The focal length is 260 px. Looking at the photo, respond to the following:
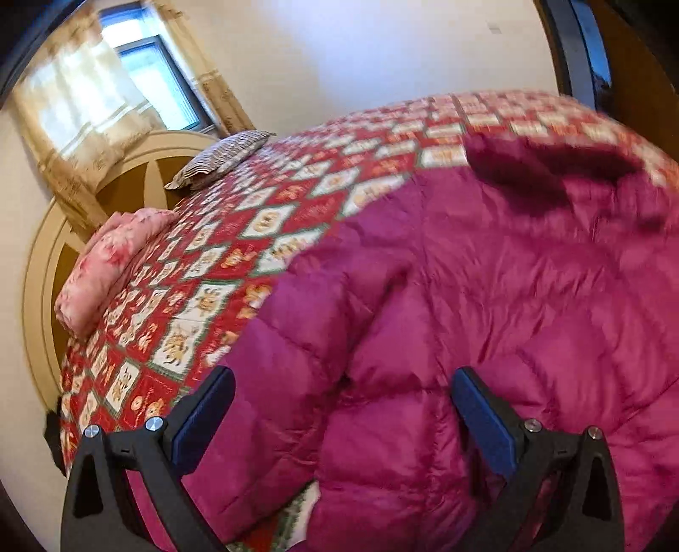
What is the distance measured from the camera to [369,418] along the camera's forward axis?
11.6cm

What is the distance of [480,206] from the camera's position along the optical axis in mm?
189

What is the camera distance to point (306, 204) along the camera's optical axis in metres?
0.412

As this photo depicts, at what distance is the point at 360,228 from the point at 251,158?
47.89 inches

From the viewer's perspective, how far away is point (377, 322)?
147mm

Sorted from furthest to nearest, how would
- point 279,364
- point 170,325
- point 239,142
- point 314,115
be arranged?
1. point 314,115
2. point 239,142
3. point 170,325
4. point 279,364

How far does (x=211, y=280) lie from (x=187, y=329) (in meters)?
0.094

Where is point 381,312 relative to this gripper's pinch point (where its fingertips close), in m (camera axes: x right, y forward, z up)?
(0.023, 0.019, 0.023)

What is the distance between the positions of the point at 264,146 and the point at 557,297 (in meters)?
1.610

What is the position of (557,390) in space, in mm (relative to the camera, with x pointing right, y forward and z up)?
(100, 85, -46)

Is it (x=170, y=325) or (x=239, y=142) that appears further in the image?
(x=239, y=142)

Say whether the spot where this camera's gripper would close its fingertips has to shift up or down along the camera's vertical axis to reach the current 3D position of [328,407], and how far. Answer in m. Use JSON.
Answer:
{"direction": "down", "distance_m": 0.029}

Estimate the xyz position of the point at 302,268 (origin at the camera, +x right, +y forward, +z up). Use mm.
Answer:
(-32, 208, 20)

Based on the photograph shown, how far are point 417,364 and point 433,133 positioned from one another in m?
0.513

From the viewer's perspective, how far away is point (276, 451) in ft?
0.400

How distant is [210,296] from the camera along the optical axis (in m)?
0.325

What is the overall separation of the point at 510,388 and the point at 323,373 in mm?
98

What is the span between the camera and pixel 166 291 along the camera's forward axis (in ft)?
1.318

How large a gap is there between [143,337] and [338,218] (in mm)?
353

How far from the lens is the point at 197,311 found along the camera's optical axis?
309 millimetres

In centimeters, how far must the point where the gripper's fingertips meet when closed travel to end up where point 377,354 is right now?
2.0

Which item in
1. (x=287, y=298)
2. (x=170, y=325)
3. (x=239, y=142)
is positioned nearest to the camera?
(x=287, y=298)

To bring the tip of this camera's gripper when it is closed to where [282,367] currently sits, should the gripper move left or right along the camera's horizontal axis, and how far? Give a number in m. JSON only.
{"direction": "left", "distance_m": 0.035}

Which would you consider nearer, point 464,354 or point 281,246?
point 464,354

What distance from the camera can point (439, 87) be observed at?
1.398 m

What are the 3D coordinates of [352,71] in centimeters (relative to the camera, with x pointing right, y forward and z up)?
(7.3, 145.3, 167.8)

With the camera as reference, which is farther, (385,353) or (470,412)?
(385,353)
